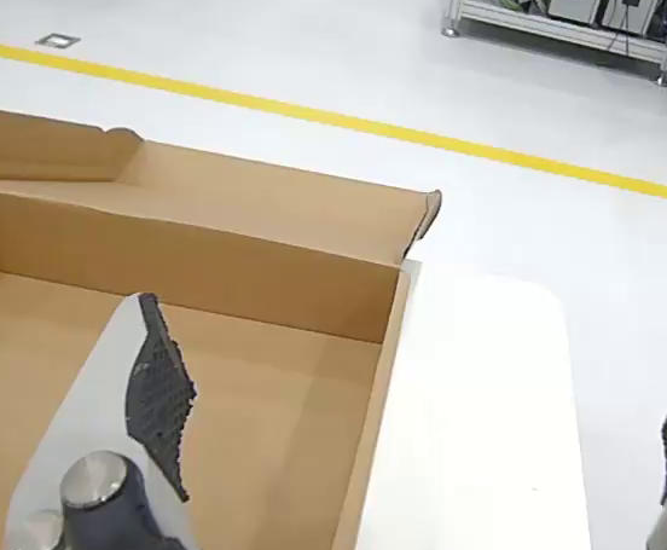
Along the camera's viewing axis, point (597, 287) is 1.59 m out.
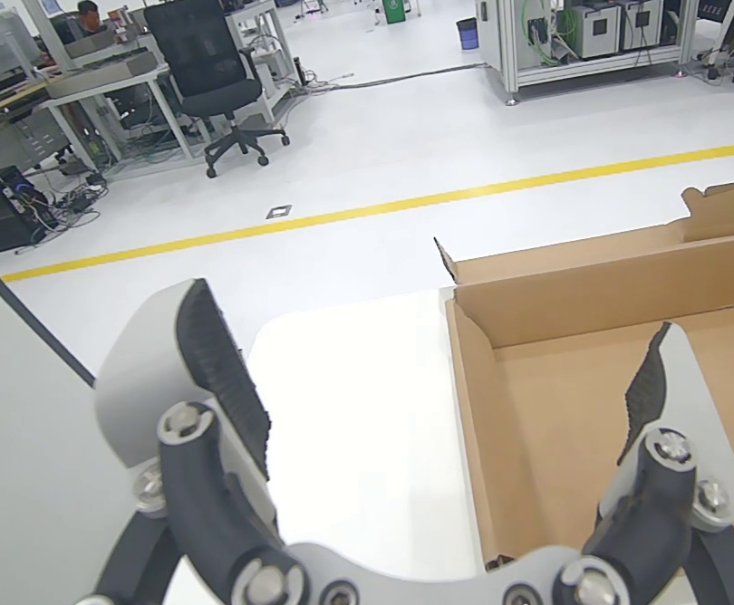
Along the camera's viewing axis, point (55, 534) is 0.51 m out.
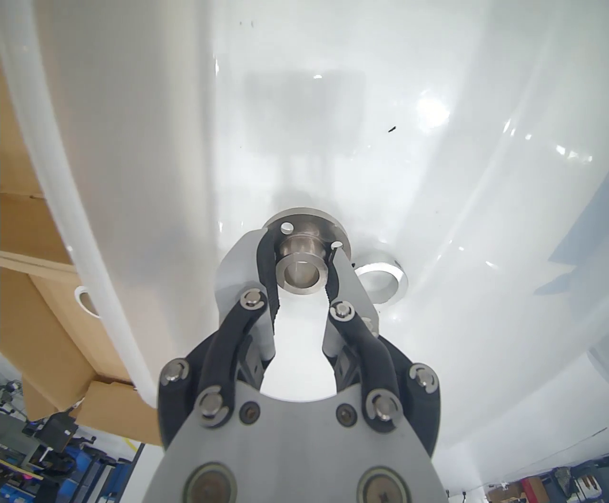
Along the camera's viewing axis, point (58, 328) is 0.27 m out.
